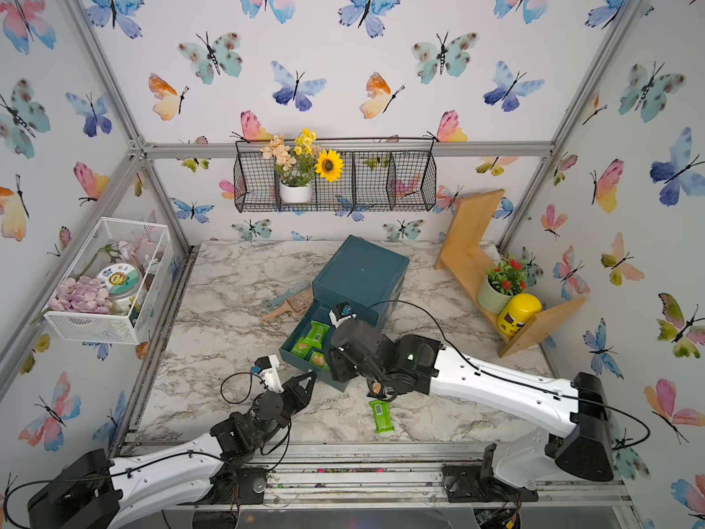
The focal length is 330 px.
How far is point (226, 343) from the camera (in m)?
0.98
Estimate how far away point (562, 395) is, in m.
0.43
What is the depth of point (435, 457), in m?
0.81
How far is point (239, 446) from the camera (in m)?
0.62
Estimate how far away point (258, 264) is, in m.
1.18
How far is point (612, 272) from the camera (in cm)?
77.8
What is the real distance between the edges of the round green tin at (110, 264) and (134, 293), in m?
0.09
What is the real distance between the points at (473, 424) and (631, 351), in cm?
40.0
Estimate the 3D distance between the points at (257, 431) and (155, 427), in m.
0.38
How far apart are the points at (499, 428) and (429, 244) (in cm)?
63.8
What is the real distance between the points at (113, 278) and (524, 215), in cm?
120.2
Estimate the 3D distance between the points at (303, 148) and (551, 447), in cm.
76.7
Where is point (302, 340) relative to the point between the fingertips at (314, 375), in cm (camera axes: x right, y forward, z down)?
-3.4, 6.7, -7.4
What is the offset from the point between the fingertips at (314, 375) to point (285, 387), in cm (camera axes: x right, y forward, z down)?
-5.8, -9.3, -0.1
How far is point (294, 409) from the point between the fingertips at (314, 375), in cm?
11.3
